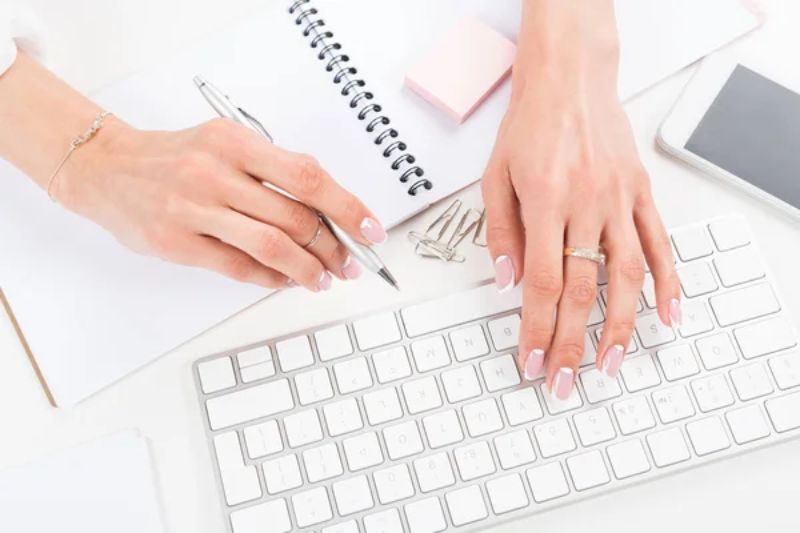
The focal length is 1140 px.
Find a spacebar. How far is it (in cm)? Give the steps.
Position in the image: (459, 309)
Edges: (403, 323), (522, 293)
Apparent size = √((522 - 403)² + (323 - 293)²) = 123 px
Physical size ≈ 5.7 cm
Distance = focal length · physical size / apparent size = 1140 · 5.7 / 123 = 52.8 cm
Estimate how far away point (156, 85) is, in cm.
58.4
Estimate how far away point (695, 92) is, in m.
0.57
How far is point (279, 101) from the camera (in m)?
0.58
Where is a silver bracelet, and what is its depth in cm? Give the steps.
Position in the image: (78, 145)
Edges: (47, 195), (104, 111)
Apparent size = √((104 - 47)² + (195 - 111)²) = 102 px
Physical size ≈ 4.9 cm
Distance = focal length · physical size / apparent size = 1140 · 4.9 / 102 = 54.8 cm
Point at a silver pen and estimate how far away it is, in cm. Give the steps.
Position in the image: (256, 127)
Edges: (198, 76), (398, 289)
Apparent size = √((398 - 198)² + (289 - 76)²) = 292 px
Physical size ≈ 13.7 cm
Distance = focal length · physical size / apparent size = 1140 · 13.7 / 292 = 53.5 cm
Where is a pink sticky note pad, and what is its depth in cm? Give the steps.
Position in the image: (463, 68)
Edges: (423, 97), (504, 36)
Apparent size = √((504 - 423)² + (97 - 36)²) = 101 px
Physical size ≈ 5.2 cm
Distance = focal length · physical size / apparent size = 1140 · 5.2 / 101 = 58.7 cm
